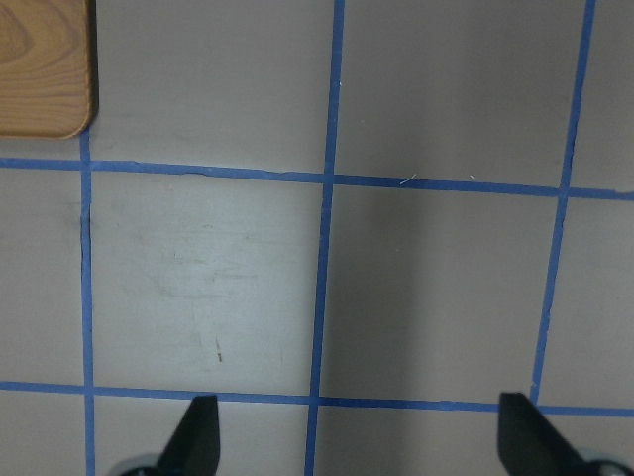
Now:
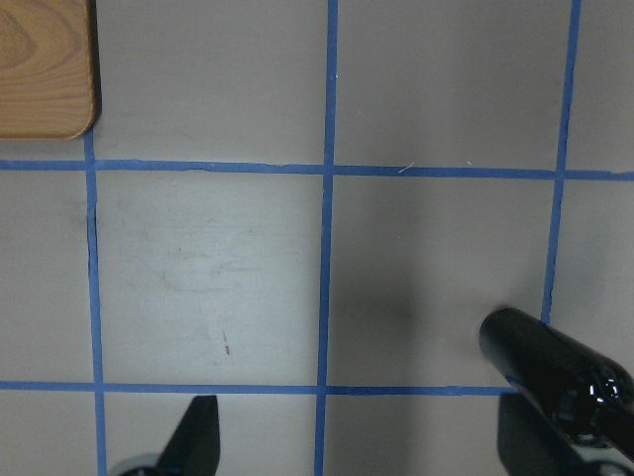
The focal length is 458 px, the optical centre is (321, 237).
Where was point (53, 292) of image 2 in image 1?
[45, 293]
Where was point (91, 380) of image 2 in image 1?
[82, 383]
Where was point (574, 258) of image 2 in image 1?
[574, 276]
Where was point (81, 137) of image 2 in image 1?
[77, 136]
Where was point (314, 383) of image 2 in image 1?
[307, 393]
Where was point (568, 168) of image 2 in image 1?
[572, 185]
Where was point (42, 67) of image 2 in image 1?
[38, 64]
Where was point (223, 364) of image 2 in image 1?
[215, 371]
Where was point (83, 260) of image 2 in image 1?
[76, 262]
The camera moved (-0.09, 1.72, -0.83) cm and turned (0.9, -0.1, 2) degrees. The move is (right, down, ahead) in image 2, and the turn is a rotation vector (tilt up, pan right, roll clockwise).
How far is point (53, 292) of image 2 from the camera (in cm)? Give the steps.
In image 1: (45, 293)
Lens distortion: small
With the camera's turn undone = (45, 293) rotated by (-0.9, 0.1, -2) degrees = (48, 310)
Disparity in y = 310 − 292 = 18 px
Pixels from centre = 310 − 237 = 73 px
Depth = (focal length × move down − pixels from centre × move ahead) ÷ disparity = (458 × 1.72 − 73 × (-0.83)) ÷ 18 = (787.76 − (-60.59)) ÷ 18 = 848.35 ÷ 18 = 47.1 cm
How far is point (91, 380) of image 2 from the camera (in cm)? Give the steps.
In image 1: (82, 383)
Lens distortion: small
With the camera's turn undone = (82, 383) rotated by (-0.9, 0.1, -2) degrees = (87, 399)
Disparity in y = 399 − 380 = 19 px
Pixels from centre = 399 − 237 = 162 px
Depth = (focal length × move down − pixels from centre × move ahead) ÷ disparity = (458 × 1.72 − 162 × (-0.83)) ÷ 19 = (787.76 − (-134.46)) ÷ 19 = 922.22 ÷ 19 = 48.5 cm
